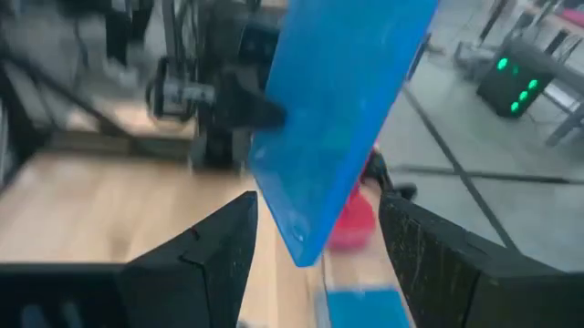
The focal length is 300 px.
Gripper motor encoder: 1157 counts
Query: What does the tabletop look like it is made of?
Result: The tabletop looks like it is made of light-coloured wood.
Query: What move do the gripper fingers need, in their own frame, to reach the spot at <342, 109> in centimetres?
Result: Right: 1.8 centimetres, then up: 2.6 centimetres, then forward: 6.8 centimetres.
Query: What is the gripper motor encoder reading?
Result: The gripper motor encoder reads 1157 counts.
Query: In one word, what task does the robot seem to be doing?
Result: Handover
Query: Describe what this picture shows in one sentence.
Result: A blurry view past two dark gripper fingers shows a flat blue object tilted above a light wooden surface, with a dark robotic-looking device behind it and a dark box with green lights on the grey floor.
